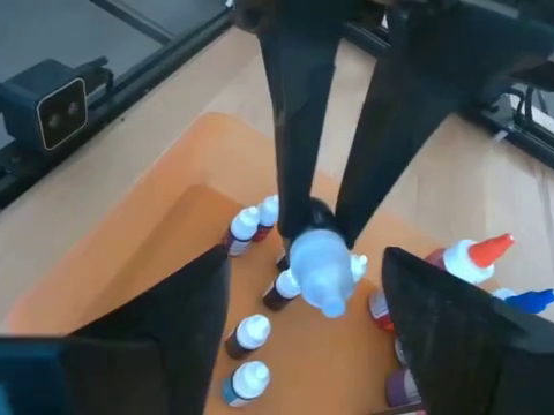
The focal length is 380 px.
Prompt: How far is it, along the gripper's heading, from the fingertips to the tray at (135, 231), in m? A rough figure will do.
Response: 0.14 meters.

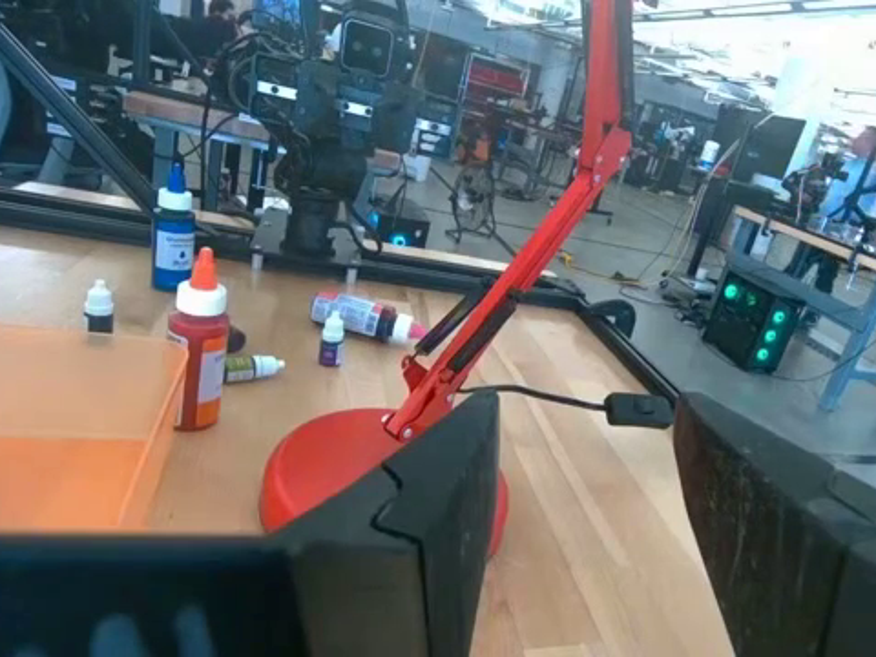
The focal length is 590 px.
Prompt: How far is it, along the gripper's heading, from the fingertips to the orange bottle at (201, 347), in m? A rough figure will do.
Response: 0.24 meters.

